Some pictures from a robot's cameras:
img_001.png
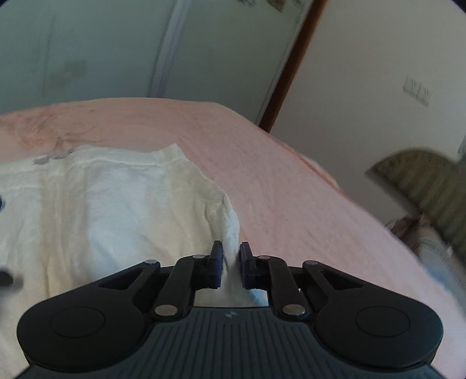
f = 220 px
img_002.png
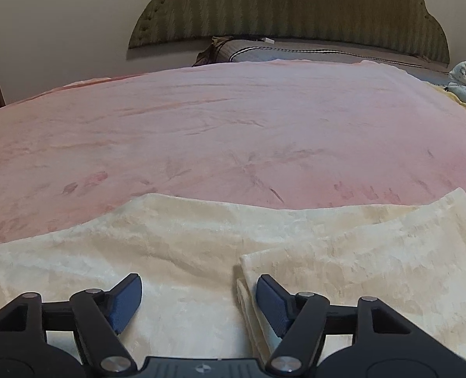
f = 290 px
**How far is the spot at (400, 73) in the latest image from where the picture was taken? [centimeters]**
~69.7 cm.

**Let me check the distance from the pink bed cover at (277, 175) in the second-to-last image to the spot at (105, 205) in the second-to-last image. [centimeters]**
~28.4 cm.

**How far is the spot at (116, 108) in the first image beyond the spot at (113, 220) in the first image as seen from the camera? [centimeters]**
~21.6 cm.

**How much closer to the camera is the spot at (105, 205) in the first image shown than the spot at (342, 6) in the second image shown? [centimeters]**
108.2 cm.

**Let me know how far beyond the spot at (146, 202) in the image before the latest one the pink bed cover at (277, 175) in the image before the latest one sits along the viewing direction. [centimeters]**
~20.1 cm.

